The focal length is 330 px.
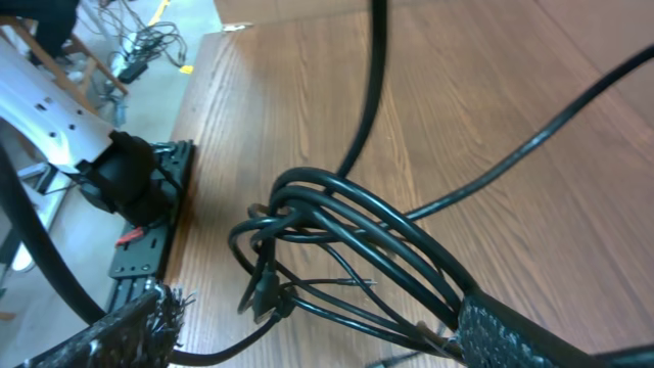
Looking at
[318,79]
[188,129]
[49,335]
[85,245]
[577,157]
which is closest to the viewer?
[577,157]

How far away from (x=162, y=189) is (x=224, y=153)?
125 mm

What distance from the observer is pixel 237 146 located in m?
0.59

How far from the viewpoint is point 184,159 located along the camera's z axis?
1.820 ft

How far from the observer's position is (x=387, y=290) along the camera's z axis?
0.41 metres

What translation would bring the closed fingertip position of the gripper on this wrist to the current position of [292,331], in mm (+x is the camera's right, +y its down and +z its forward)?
(-37, 143, 300)

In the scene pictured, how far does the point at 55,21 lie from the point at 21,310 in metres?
1.23

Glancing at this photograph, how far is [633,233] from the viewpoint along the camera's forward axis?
41.9 cm

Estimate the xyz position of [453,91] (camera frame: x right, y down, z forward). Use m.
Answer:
(0.239, -0.168, 0.612)

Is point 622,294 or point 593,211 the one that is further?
point 593,211

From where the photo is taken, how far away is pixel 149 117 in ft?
6.76

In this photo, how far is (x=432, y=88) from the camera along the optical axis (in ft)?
2.05

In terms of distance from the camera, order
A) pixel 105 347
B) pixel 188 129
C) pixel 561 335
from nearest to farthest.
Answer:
1. pixel 105 347
2. pixel 561 335
3. pixel 188 129

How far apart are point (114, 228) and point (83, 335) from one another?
173.7cm

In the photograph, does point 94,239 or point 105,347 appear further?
point 94,239

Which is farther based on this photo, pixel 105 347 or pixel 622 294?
pixel 622 294

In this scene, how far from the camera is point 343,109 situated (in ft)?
2.02

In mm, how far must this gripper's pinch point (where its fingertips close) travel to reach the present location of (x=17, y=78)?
380

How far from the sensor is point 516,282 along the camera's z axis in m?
0.40

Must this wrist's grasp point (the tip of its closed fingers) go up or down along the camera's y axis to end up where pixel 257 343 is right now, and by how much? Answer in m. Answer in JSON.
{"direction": "down", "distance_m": 0.157}

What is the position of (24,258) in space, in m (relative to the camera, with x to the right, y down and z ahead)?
(-1.301, 0.329, 1.425)

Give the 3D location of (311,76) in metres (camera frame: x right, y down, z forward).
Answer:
(-0.027, -0.220, 0.688)

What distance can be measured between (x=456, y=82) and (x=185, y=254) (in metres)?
0.56

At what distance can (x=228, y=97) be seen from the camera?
26.66 inches

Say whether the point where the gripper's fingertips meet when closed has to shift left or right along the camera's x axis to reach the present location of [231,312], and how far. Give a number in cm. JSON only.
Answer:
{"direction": "left", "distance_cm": 11.7}

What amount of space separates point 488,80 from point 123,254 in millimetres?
678

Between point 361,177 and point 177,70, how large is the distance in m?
2.27
